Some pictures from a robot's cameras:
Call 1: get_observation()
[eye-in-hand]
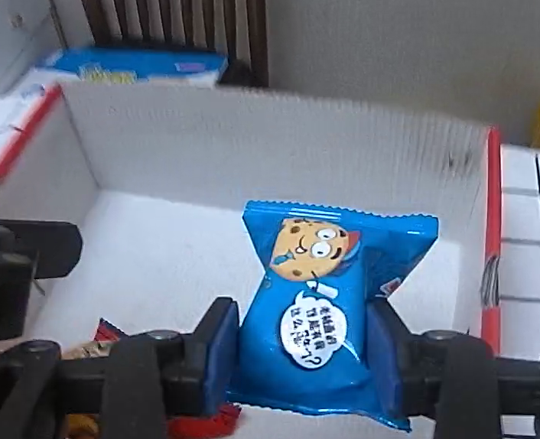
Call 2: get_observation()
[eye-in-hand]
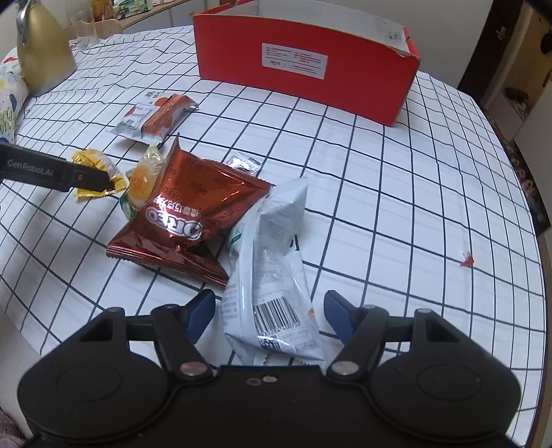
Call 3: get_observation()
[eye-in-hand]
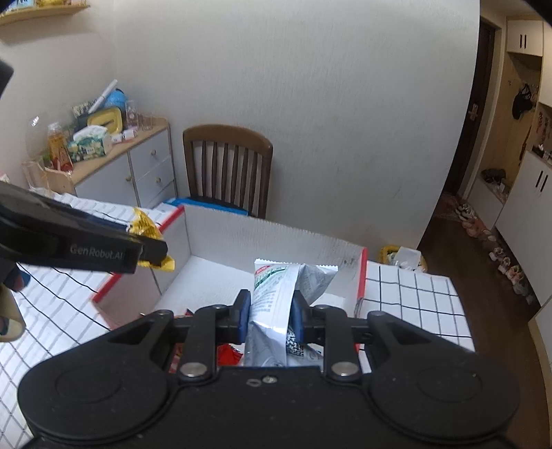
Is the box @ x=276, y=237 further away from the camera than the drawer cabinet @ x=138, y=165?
nope
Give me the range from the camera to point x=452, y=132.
~79.3 cm
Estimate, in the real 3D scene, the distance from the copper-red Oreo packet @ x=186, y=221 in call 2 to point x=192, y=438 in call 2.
~12.2 cm
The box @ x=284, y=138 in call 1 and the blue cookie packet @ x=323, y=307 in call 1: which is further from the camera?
the box
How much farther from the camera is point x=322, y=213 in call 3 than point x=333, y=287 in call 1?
103.9 cm
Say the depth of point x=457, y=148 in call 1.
~30.7 cm
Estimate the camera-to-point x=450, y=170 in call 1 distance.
~32.0 cm
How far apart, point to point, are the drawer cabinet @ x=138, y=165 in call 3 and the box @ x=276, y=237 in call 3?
~80.3 cm
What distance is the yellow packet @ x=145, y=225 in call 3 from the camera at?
~18.4 cm
